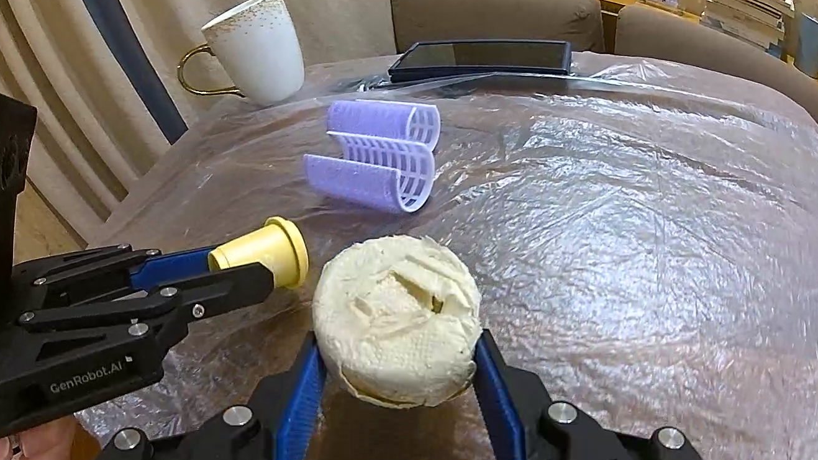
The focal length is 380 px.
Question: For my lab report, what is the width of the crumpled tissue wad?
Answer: around 47 millimetres

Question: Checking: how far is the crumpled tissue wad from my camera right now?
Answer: around 103 millimetres

